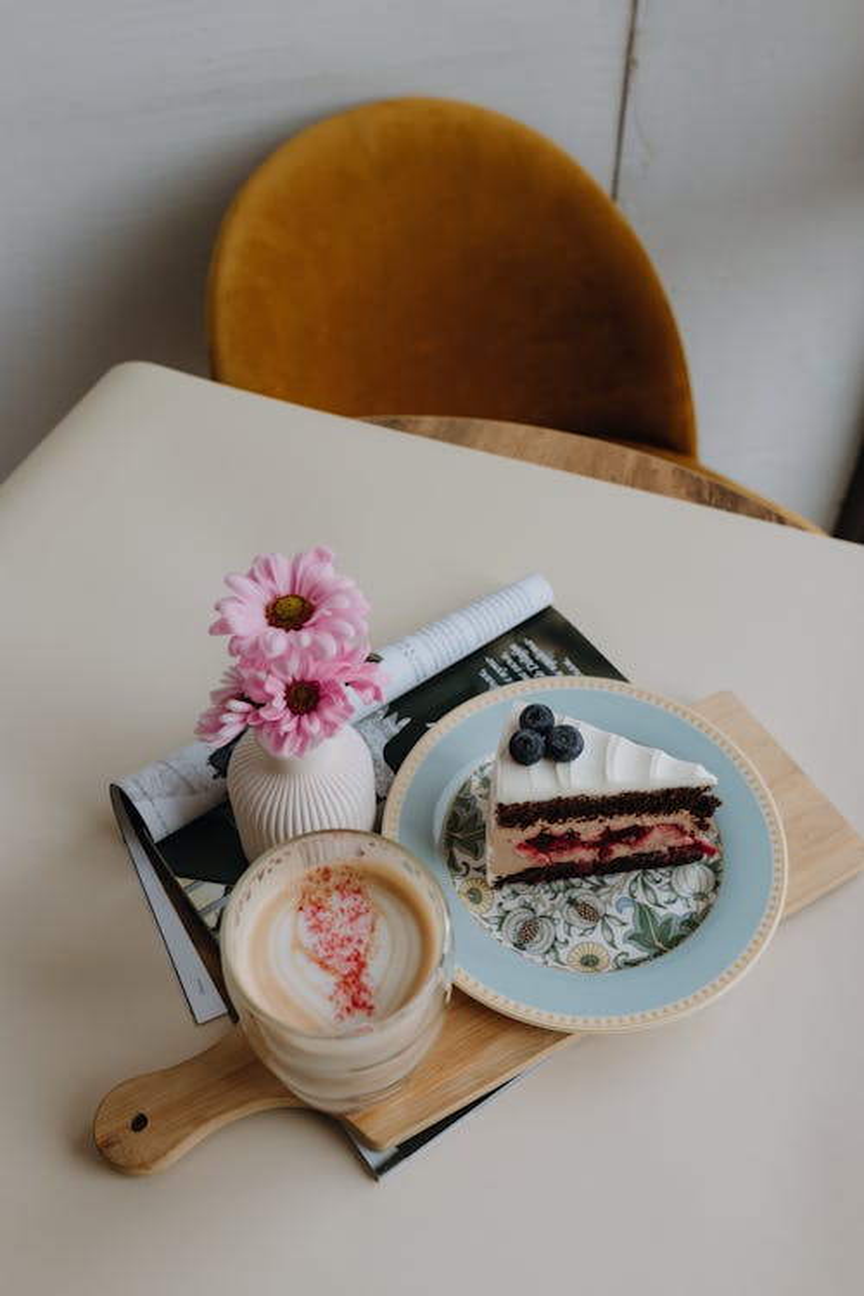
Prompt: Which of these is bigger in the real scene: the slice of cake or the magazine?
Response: magazine

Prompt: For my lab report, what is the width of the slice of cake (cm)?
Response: 7.4

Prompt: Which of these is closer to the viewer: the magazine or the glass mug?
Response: glass mug

